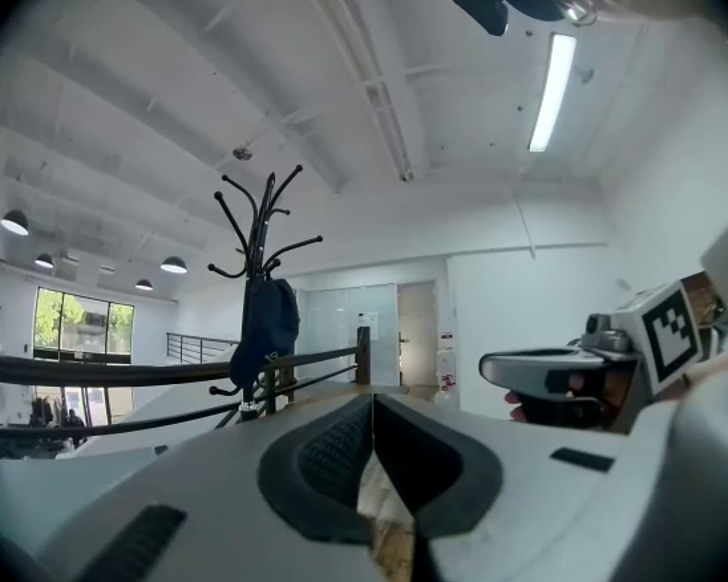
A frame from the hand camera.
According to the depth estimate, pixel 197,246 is 13.6ft from the camera.
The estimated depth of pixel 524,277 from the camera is 7.1ft.
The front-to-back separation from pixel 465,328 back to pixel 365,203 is 2.3ft.
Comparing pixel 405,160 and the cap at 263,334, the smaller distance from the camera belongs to the cap at 263,334.
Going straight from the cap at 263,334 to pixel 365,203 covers 10.0ft.
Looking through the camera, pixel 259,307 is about 1.5ft away.
